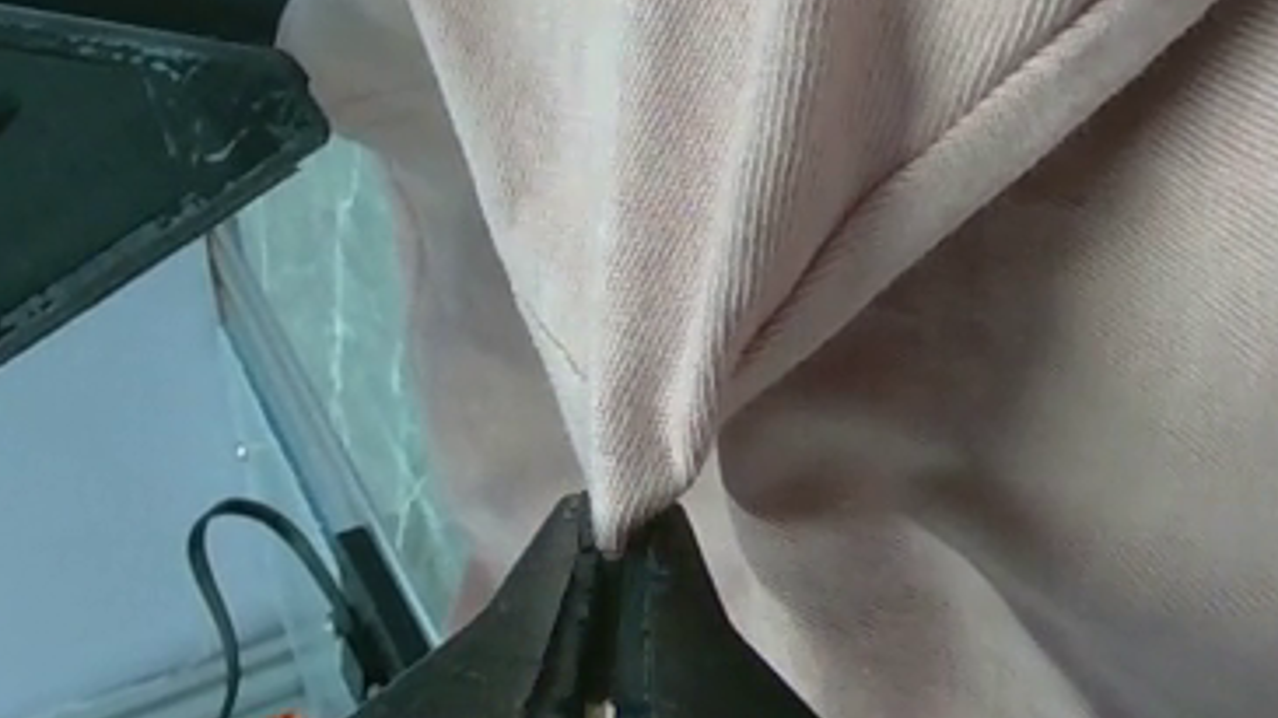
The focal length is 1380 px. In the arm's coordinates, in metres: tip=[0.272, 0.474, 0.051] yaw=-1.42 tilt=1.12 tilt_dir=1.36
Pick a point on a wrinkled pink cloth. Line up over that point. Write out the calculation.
Wrinkled pink cloth: pixel (1045, 64)
Where the gripper would land: (804, 470)
Error right in the picture ≈ 0.037 m
Error up in the picture ≈ 0.061 m
Picture right, in the arm's axes = (cos(yaw), sin(yaw)) = (cos(-1.42), sin(-1.42)) = (0.150, -0.989)
Picture up, in the arm's axes = (-sin(yaw), cos(yaw)) = (0.989, 0.150)
Move = error right × picture right + error up × picture up = 0.037 × (0.150, -0.989) + 0.061 × (0.989, 0.150) = (0.066, -0.027) m
New position = tip + move = (0.272, 0.474) + (0.066, -0.027) = (0.338, 0.447) m
Distance to move = √(0.066² + (-0.027)²) = 0.071 m
Lined up already (within 0.02 m)? 0.071 ≥ 0.02, so no
